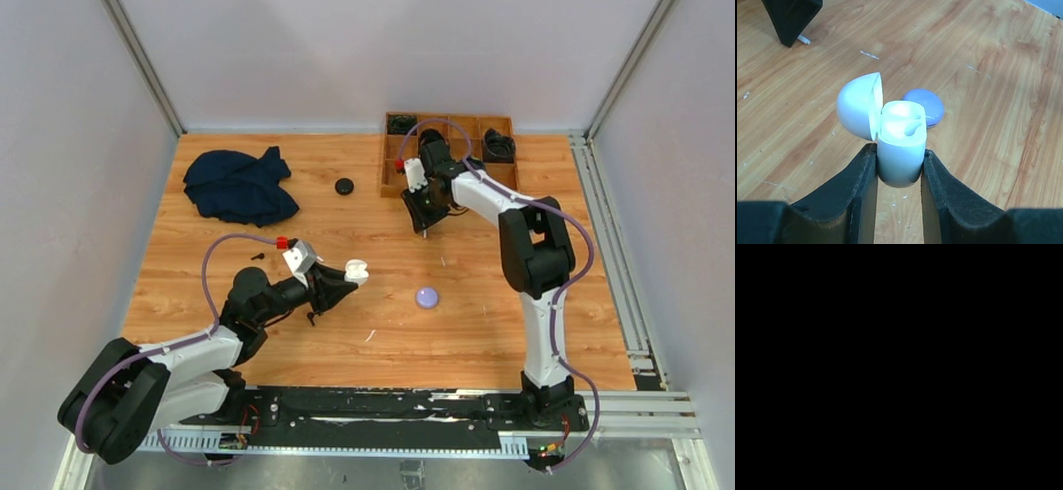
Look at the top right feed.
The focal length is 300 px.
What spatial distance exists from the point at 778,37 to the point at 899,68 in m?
0.150

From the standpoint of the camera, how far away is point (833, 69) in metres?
0.361

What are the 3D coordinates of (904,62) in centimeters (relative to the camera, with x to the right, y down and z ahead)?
(0.6, -7.8, 40.0)

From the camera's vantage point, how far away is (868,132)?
0.388 ft

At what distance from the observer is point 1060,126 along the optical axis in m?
0.403

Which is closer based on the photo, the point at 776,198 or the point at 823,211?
the point at 823,211

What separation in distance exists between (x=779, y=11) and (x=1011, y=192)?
314mm

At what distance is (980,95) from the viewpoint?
1.310 ft

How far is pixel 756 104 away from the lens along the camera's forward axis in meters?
0.304

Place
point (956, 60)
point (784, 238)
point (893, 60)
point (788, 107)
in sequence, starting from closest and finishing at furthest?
point (784, 238) → point (788, 107) → point (893, 60) → point (956, 60)

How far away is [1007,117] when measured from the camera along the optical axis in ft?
1.266

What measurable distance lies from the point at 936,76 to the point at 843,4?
0.181 meters

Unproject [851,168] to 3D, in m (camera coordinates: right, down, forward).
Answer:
(-0.017, 0.017, 0.109)

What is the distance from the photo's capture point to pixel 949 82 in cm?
39.9

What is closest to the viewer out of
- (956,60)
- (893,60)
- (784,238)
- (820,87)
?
(784,238)

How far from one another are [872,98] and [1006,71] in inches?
14.60

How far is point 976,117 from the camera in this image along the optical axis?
373 mm

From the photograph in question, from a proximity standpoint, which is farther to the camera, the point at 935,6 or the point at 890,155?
the point at 935,6

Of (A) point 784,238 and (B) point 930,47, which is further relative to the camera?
(B) point 930,47

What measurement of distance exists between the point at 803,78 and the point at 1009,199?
258 mm

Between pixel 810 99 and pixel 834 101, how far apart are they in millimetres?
26

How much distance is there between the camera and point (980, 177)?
1.050 feet

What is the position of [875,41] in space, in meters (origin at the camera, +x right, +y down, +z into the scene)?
(-0.033, -0.110, 0.412)
